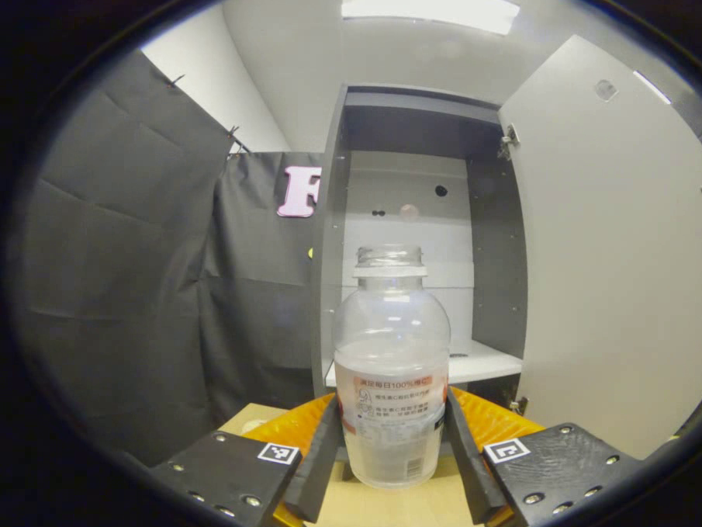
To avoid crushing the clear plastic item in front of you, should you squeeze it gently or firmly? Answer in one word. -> Gently
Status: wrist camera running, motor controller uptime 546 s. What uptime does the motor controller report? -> The motor controller reports an uptime of 546 s.
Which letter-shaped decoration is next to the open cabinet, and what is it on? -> A pink and white letter F is on the black sheet to the left of the open cabinet.
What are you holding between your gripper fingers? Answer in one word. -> Bottle
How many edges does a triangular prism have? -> A triangular prism has nine edges.
Can you tell how far the cabinet at 423,237 is from the camera? I need it in centimetres. Roughly is fine. -> 65 cm
the depth at the bottle at 390,368? I need it in centimetres. Roughly is fine. -> 10 cm
